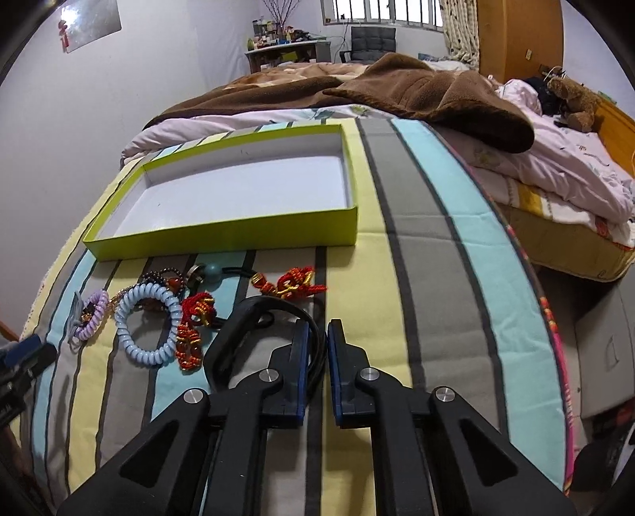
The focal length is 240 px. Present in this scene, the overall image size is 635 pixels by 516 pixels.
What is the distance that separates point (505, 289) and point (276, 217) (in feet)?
0.53

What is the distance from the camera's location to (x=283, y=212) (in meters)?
0.20

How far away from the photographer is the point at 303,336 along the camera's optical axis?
0.11m

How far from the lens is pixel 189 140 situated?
522mm

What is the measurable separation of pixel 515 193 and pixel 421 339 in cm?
50.1

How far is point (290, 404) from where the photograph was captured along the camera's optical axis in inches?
2.70

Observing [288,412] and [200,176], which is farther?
[200,176]

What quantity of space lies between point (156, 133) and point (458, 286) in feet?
2.60

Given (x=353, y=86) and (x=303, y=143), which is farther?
(x=353, y=86)

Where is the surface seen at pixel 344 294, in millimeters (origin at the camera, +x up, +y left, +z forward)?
(-17, -17, 146)

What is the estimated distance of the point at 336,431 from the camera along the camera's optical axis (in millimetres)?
98

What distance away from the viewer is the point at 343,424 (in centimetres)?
6.5

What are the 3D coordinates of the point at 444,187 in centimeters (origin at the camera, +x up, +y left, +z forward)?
(7.4, -12.1, 19.9)

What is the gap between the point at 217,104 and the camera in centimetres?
58.1

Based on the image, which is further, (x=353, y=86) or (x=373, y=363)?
(x=353, y=86)

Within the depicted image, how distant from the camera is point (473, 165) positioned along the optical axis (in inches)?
16.37

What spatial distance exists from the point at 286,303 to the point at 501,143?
536 millimetres

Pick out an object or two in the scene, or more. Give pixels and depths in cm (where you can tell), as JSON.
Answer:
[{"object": "shallow lime-green box", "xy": [222, 235], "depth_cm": 16.2}, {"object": "brown blanket", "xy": [436, 95], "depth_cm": 39.9}, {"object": "soft bedspread", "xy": [420, 254], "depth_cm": 15.7}, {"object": "black headband", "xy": [254, 329], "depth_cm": 13.7}, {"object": "pale blue coil tie", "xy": [148, 325]}]
